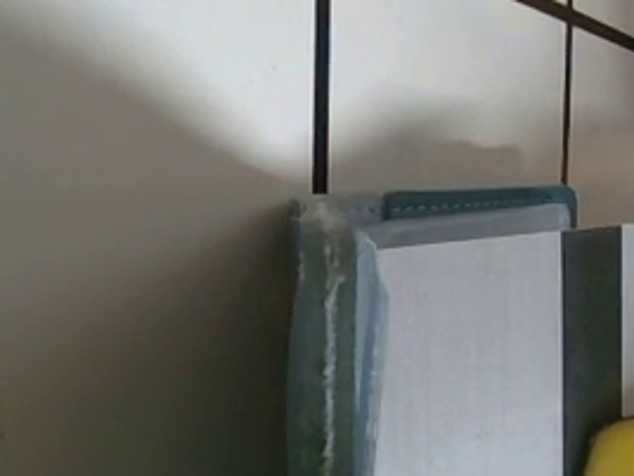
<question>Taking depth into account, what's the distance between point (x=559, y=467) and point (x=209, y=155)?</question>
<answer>~7.6 cm</answer>
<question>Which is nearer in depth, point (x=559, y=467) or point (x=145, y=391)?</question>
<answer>Point (x=145, y=391)</answer>
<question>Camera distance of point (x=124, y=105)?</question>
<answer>~11.4 cm</answer>
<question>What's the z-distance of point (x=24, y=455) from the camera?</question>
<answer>~10.3 cm</answer>
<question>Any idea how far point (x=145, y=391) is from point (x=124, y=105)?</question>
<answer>~3.6 cm</answer>
